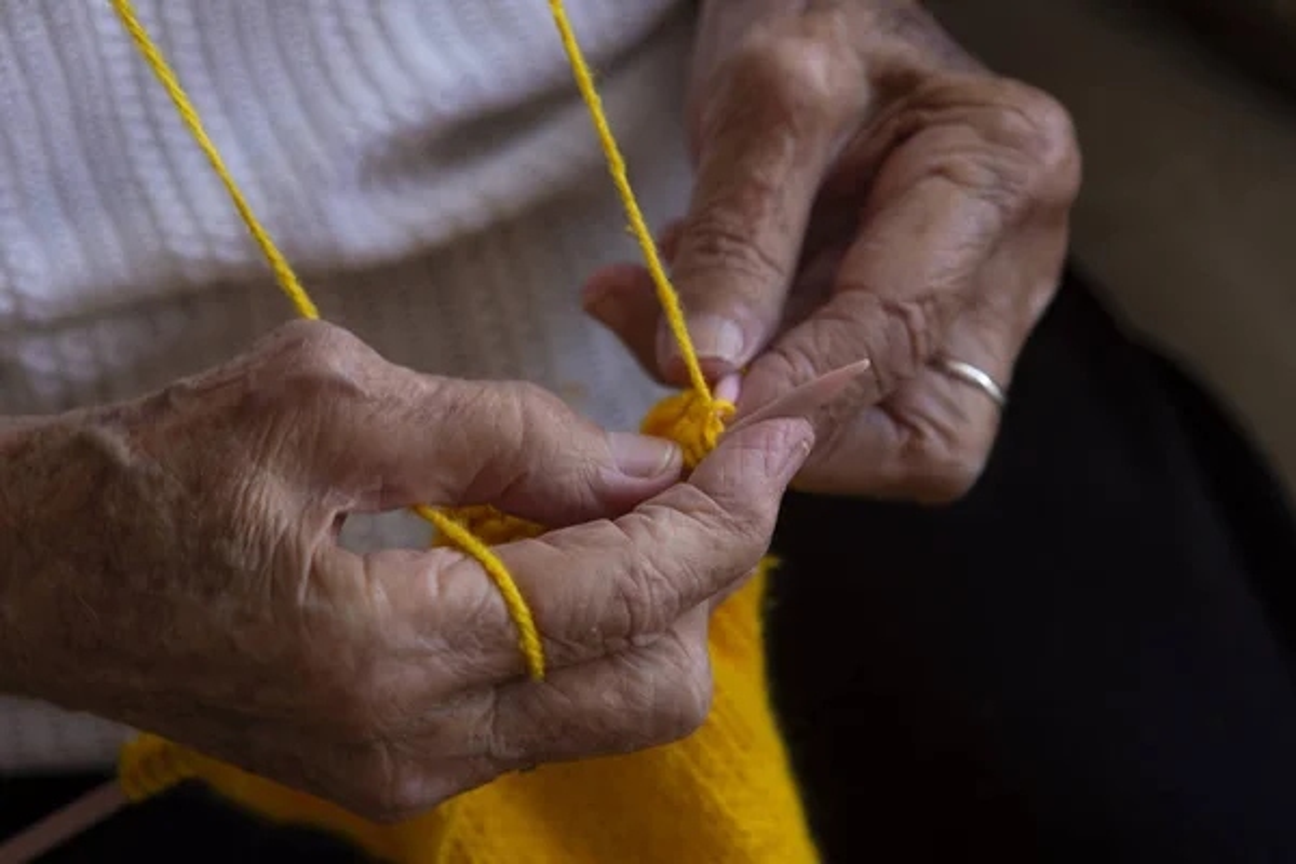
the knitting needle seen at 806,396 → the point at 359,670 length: 10.0 cm
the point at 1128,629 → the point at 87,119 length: 25.2 cm
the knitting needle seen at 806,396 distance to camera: 34.0 cm
